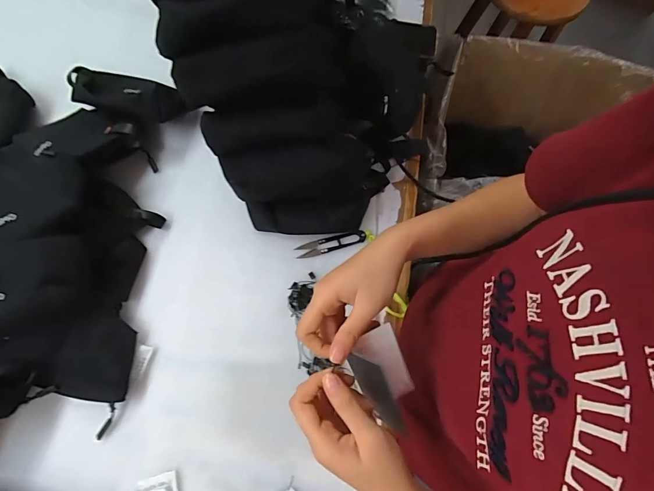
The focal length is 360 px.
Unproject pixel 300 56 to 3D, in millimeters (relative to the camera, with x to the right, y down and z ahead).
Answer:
(-29, -207, 392)

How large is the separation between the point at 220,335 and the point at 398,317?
0.238 m

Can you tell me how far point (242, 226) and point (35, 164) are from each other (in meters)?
0.272

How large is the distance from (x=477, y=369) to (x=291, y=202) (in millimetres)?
294

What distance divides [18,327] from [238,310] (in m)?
0.241

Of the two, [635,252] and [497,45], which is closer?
[635,252]

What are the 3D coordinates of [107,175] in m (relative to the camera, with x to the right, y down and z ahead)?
(-0.315, -0.101, 0.516)

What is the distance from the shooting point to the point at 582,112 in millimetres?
1011

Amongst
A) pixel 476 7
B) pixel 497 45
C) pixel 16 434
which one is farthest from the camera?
pixel 476 7

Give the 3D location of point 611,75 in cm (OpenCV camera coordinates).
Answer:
(72.9, -43.5, 91.9)

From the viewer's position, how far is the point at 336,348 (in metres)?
0.309

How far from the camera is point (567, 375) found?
232 millimetres

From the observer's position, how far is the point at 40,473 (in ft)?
1.329

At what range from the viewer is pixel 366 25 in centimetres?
55.3

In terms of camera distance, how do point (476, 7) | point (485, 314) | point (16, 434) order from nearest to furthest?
point (485, 314)
point (16, 434)
point (476, 7)

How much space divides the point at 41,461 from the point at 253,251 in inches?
13.41

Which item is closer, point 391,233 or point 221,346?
point 391,233

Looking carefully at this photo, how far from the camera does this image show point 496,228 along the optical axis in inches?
14.41

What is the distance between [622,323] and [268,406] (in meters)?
0.374

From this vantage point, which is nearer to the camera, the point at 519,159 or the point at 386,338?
the point at 386,338

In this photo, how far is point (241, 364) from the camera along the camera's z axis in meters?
0.458

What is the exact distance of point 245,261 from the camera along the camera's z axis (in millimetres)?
504

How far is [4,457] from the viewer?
40.9cm
